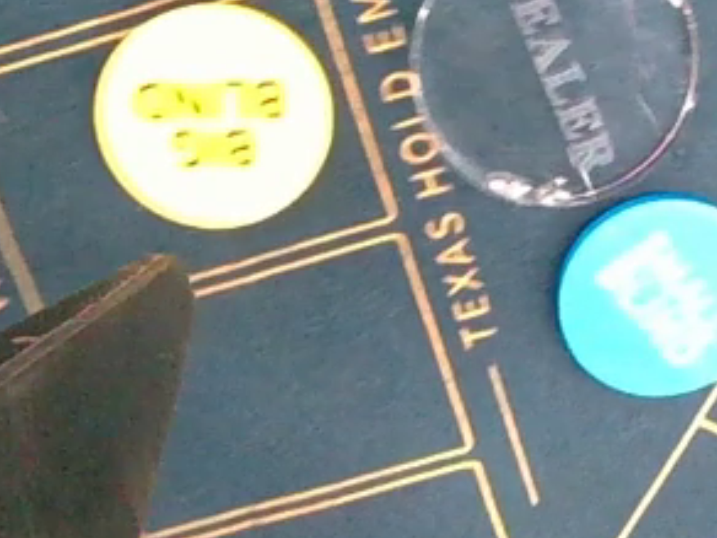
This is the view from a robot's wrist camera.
To close the gap between the blue small-blind disc @ <666, 271> and the yellow disc @ <209, 104> by moving only the blue small-blind disc @ <666, 271>, which way should the arm slide it in the image, right or left?
left
Which way should the camera pan to push the blue small-blind disc @ <666, 271> out of the frame as quickly as possible: right or left?
left
After turning the picture upside down, would the yellow disc @ <209, 104> end up nearer the top edge than the blue small-blind disc @ <666, 271>?
no
